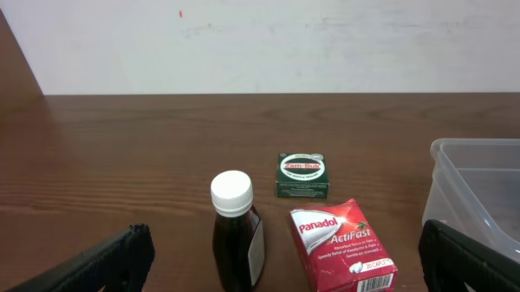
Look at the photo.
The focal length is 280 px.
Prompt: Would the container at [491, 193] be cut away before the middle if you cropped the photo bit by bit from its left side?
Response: No

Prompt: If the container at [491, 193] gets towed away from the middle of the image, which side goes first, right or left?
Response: Right

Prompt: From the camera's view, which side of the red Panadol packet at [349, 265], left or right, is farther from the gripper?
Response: Right

